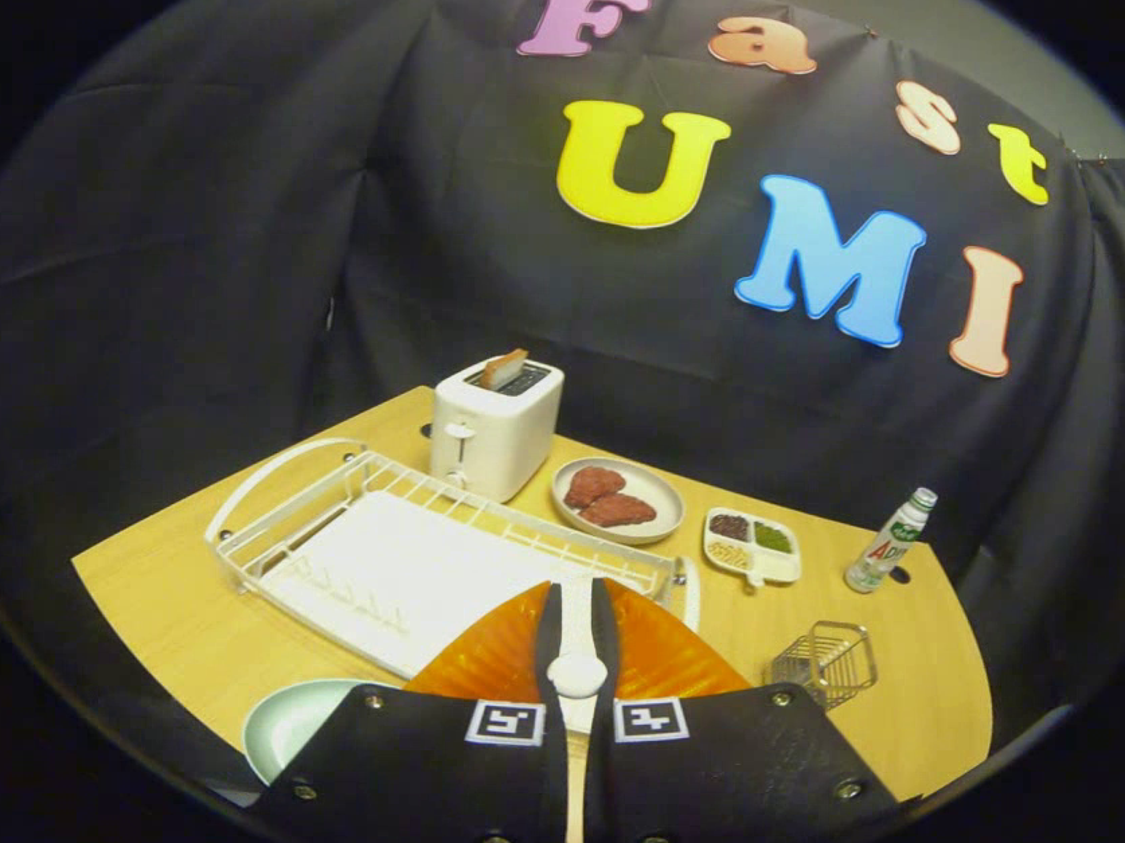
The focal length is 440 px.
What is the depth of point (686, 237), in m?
0.73
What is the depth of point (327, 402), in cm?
101.9
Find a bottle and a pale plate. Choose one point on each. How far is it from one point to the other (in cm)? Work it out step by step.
Bottle: pixel (867, 572), depth ≈ 50.1 cm
Pale plate: pixel (645, 484), depth ≈ 70.6 cm
Difference across the image ≈ 33.4 cm
Depth difference = 70.6 - 50.1 = 20.5 cm
Total distance = √(difference across the image² + depth difference²) = √(33.4² + 20.5²) = 39.2 cm
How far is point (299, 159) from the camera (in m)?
0.62
